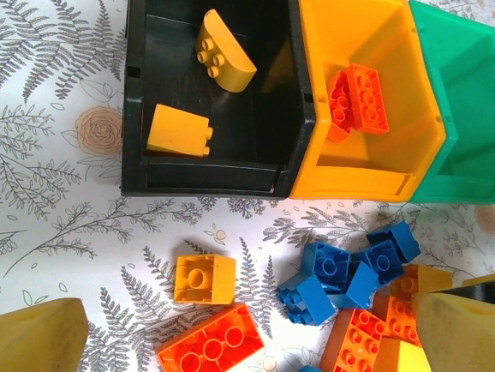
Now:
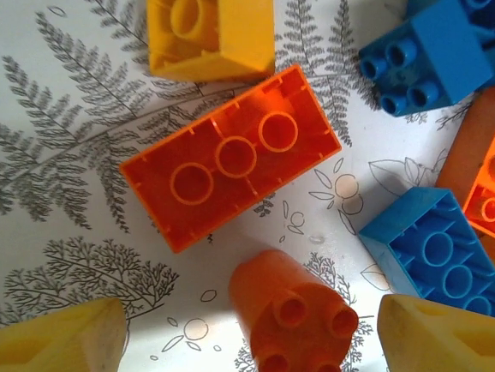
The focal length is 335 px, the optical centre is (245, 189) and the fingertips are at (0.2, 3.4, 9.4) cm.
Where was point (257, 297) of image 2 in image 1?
out of view
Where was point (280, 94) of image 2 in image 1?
[236, 317]
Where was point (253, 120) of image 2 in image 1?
[222, 330]
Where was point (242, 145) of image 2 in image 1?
[216, 343]
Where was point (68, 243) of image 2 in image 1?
out of view
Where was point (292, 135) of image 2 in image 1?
[240, 338]
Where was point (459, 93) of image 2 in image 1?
[320, 319]
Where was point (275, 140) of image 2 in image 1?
[232, 340]
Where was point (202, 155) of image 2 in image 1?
[196, 348]
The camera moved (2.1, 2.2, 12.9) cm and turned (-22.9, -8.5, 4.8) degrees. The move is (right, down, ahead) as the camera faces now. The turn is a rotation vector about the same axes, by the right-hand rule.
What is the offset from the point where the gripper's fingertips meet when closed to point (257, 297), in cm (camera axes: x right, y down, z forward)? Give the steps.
Match in image 1: out of view, so can't triangulate
Estimated depth ≈ 10.0 cm
Right of the camera = (x − centre x) × depth / focal length = (257 − 245) × 10.0 / 335 = 0.4 cm
Down from the camera = (y − centre y) × depth / focal length = (297 − 189) × 10.0 / 335 = 3.2 cm
From the fingertips = (right, down, depth) − fingertips = (0.4, 3.2, 10.0) − (0.2, 3.4, 9.4) = (0.2, -0.2, 0.6) cm
Between the fingers? maybe
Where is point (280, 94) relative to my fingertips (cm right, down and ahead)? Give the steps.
Match in image 1: (236, 317)
Lens distortion: small
Without the rotation = (236, 317) rotated by (22.9, 8.5, -4.8) degrees = (290, 176)
Disparity in y = 176 − 94 = 82 px
Pixels from centre = 176 − 189 = -13 px
Depth = (focal length × move down − pixels from centre × move ahead) / disparity = (335 × 2.2 − (-13) × 12.9) / 82 = (737 − (-167.7)) / 82 = 904.7 / 82 = 11.0 cm
Right of the camera = (x − centre x) × depth / focal length = (280 − 245) × 11.0 / 335 = 1.1 cm
Down from the camera = (y − centre y) × depth / focal length = (94 − 189) × 11.0 / 335 = -3.1 cm
From the fingertips = (right, down, depth) − fingertips = (1.1, -3.1, 11.0) − (0.2, 3.4, 9.4) = (0.9, -6.5, 1.6) cm
Between the fingers? no
